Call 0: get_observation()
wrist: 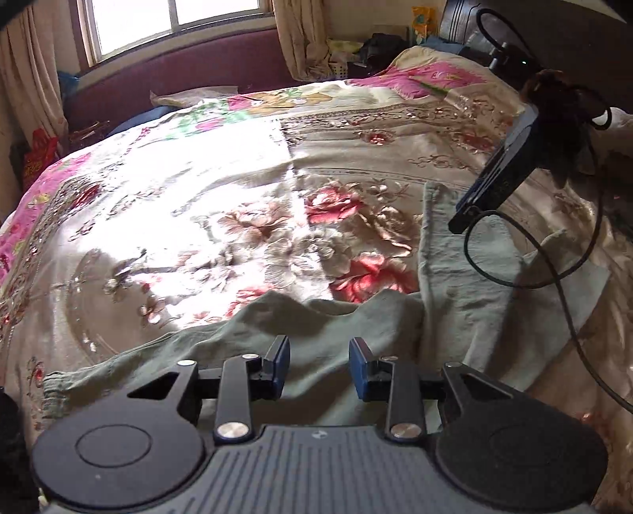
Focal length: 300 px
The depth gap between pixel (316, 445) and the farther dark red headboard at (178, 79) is 140.7 cm.
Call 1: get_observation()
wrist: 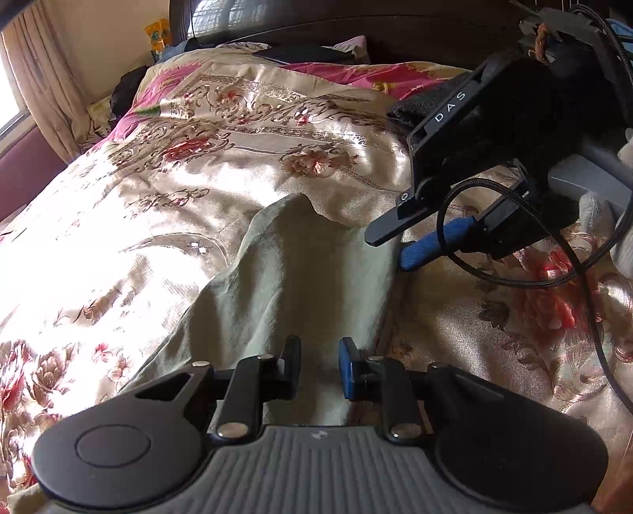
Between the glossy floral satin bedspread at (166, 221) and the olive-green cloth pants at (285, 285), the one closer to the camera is the olive-green cloth pants.
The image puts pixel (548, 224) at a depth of 13.5 cm.
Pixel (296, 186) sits 30.6 cm from the camera.
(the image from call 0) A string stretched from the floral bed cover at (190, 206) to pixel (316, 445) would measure 46.2 cm.
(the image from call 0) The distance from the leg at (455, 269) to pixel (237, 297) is 24.1 cm.
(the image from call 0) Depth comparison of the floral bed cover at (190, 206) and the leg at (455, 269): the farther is the floral bed cover.
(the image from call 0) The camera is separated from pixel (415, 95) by 75.8 cm.
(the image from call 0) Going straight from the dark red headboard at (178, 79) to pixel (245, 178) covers 167.6 cm.
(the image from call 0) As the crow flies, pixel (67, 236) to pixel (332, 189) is 49.3 cm.
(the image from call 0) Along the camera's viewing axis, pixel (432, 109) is 69.7 cm out.
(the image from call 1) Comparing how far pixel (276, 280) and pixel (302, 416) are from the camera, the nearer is pixel (302, 416).
